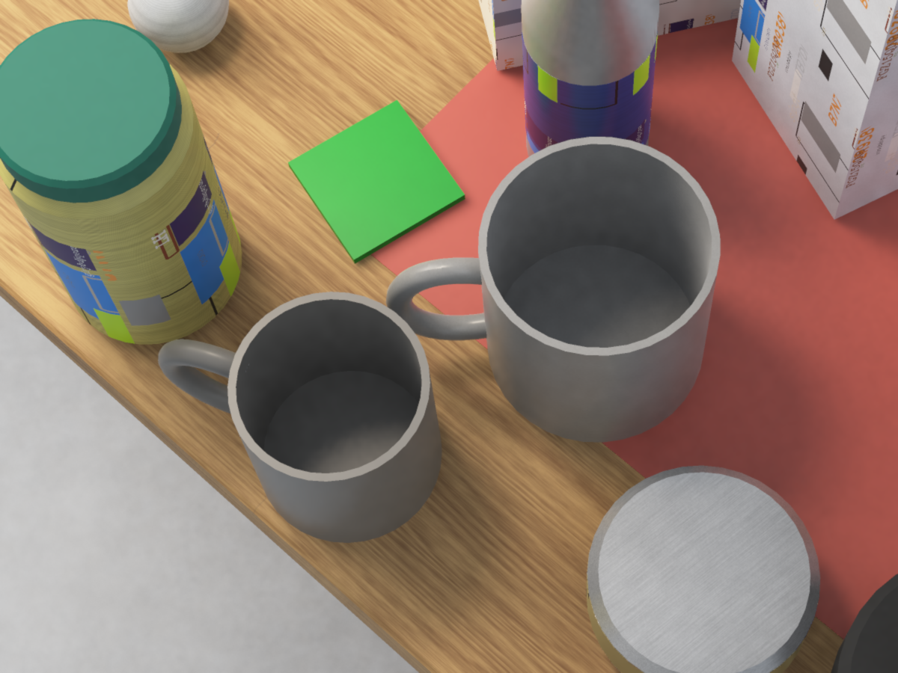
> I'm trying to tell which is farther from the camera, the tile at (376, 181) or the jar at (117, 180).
The tile.
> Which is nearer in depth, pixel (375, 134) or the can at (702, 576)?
The can at (702, 576).
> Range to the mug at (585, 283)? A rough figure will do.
About 32 inches.
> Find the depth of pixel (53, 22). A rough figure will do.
About 34 inches.
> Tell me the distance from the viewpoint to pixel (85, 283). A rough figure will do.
About 30 inches.
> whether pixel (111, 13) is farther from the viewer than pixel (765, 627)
Yes.
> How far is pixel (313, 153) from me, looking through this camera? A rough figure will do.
About 33 inches.
